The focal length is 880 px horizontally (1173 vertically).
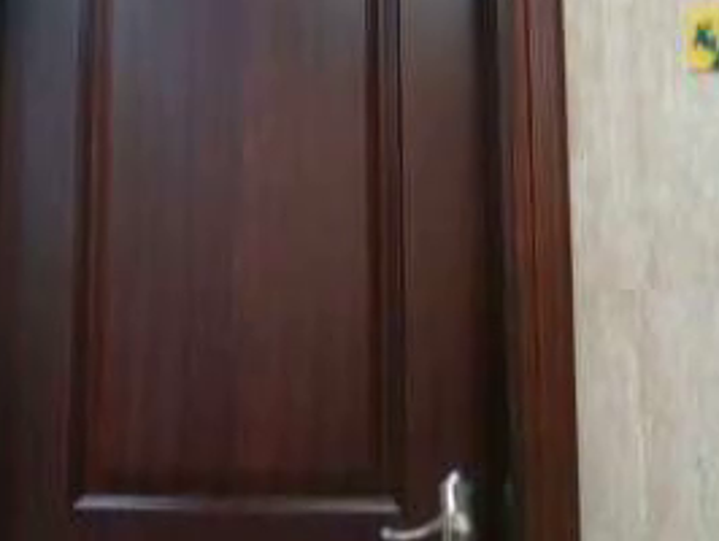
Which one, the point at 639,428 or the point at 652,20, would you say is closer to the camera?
the point at 639,428

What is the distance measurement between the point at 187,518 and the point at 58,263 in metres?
0.320

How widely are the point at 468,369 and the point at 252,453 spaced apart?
302mm

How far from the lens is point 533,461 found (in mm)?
1094

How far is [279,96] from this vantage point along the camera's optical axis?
1250 millimetres

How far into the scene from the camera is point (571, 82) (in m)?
1.186

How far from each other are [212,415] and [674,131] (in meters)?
0.648

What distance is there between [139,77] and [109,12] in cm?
8.6

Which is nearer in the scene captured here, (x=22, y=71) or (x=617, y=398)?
(x=617, y=398)

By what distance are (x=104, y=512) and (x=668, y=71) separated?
2.774 ft

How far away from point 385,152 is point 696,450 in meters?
0.482

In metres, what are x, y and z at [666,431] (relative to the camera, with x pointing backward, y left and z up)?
(-1.131, -0.364, -0.149)

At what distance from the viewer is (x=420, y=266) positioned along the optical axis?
1232 mm

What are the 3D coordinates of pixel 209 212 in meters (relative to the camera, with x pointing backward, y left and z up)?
(-1.215, 0.211, 0.061)

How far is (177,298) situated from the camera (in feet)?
3.907

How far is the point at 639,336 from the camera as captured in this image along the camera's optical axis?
114.5 centimetres

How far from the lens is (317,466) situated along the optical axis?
1.177 m

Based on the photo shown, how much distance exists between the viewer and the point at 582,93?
1.185 meters

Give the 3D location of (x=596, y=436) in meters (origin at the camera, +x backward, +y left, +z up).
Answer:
(-1.121, -0.281, -0.154)

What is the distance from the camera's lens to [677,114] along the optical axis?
1194 mm
